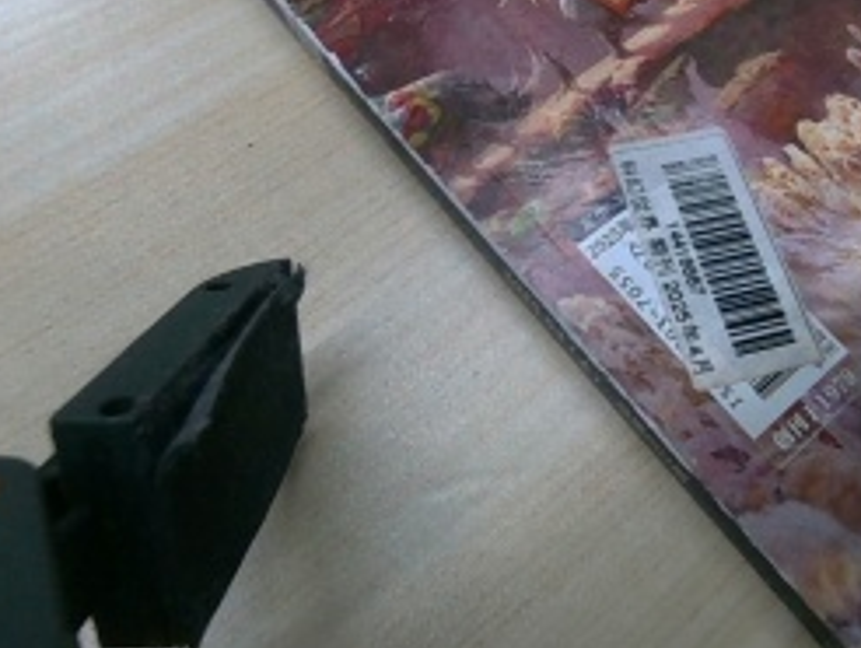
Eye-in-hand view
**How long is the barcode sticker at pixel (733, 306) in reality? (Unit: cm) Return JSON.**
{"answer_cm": 3.9}

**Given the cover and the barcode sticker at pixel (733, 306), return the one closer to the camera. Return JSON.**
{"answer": "barcode sticker"}

